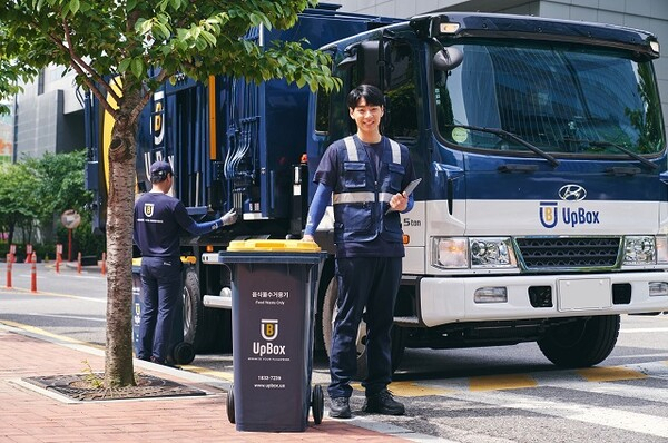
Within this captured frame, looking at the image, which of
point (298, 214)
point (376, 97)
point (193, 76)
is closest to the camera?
point (376, 97)

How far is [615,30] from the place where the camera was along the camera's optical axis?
977 centimetres

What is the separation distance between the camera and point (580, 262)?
30.5ft

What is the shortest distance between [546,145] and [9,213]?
62307mm

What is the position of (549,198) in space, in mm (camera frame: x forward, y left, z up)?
(9117, -1595, 169)

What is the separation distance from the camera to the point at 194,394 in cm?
823

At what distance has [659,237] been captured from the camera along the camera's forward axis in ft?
32.0

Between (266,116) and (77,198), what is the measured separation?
5307 centimetres

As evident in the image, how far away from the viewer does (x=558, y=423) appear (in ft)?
24.5

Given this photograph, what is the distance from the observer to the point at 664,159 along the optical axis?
32.1ft

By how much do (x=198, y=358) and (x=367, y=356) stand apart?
4.63 m

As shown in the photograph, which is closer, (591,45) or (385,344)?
(385,344)

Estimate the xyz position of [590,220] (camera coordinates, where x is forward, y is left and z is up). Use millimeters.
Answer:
(9305, -1939, 4)

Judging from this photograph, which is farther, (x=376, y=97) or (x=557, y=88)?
(x=557, y=88)

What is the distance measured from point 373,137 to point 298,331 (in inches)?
56.7

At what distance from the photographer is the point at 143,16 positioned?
838 centimetres

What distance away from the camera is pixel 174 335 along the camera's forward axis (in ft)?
36.4

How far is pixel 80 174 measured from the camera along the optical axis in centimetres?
6159

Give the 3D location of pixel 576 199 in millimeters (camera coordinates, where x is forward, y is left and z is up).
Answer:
(9234, -1816, 163)

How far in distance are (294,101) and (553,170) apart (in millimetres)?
2571

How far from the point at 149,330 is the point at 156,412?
314 cm

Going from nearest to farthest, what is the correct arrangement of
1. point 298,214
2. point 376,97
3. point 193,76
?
point 376,97, point 193,76, point 298,214

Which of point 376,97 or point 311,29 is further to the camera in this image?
point 311,29
